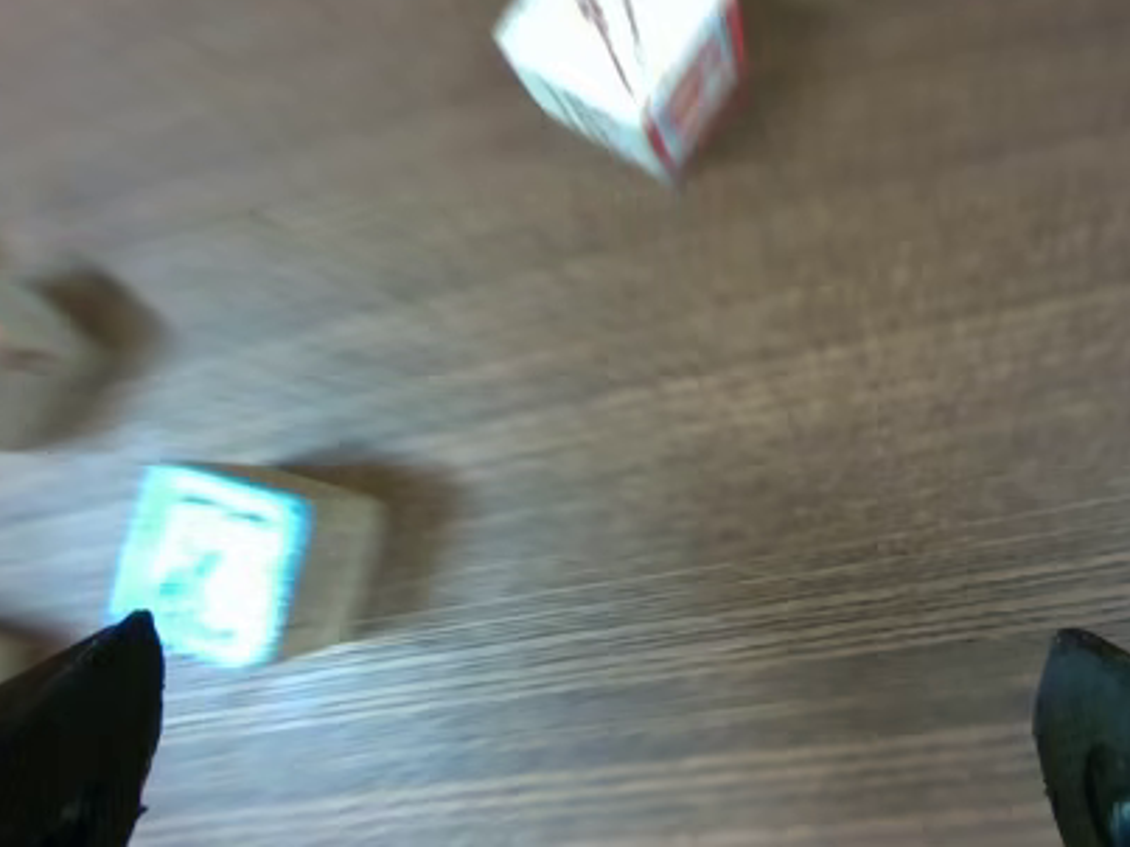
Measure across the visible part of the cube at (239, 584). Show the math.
Real span ≈ 3.4 cm
Opposite edges: (215, 664), (275, 471)
Apparent span = √((275 - 215)² + (664 - 471)²) = 202 px
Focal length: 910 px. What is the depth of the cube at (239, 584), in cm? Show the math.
Depth = focal length · real span / apparent span = 910 · 3.4 / 202 = 15.3 cm
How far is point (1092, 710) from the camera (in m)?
0.085
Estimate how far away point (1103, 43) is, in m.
0.168
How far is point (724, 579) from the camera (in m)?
0.167
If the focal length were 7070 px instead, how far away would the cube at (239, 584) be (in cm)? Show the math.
Depth = focal length · real span / apparent span = 7070 · 3.4 / 202 = 119.0 cm
